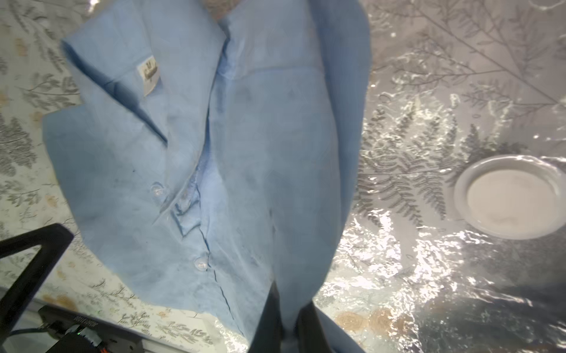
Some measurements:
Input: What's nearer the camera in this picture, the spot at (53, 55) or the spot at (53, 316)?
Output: The spot at (53, 55).
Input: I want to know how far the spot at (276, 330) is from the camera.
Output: 6.4 centimeters.
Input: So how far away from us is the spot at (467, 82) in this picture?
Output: 13.2 centimeters.
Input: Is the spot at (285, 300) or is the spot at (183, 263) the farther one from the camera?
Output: The spot at (183, 263).
